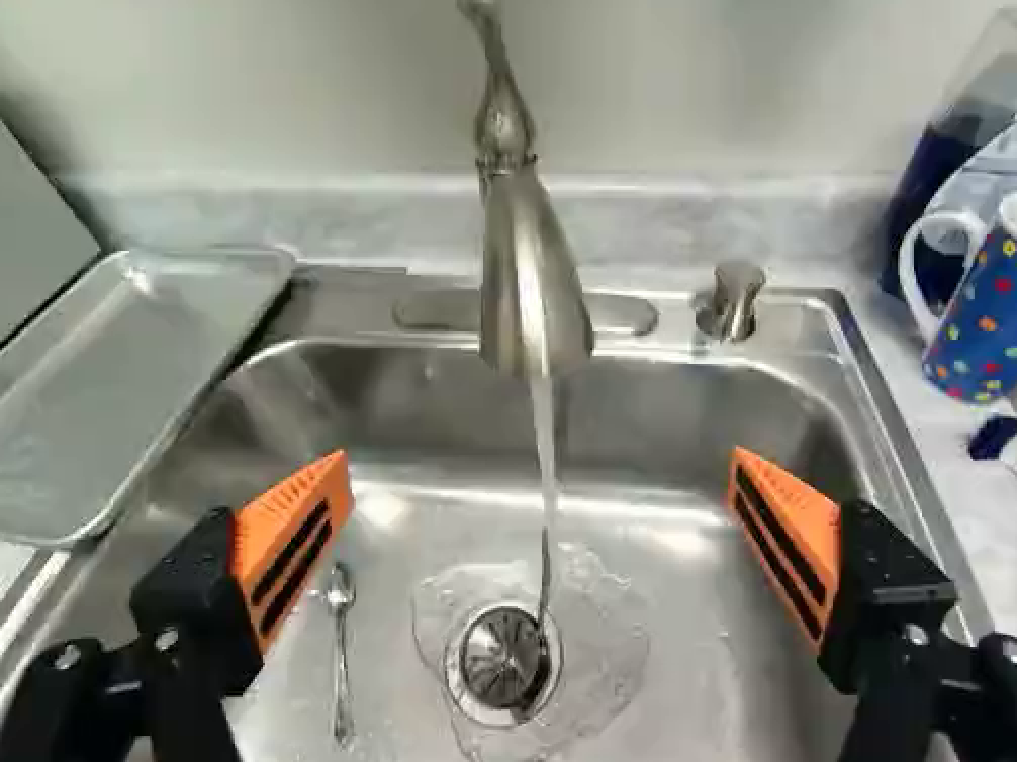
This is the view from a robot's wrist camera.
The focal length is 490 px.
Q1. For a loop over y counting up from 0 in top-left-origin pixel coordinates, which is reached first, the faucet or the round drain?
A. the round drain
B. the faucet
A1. B

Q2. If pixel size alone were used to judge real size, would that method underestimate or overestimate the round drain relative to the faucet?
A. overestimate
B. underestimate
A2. B

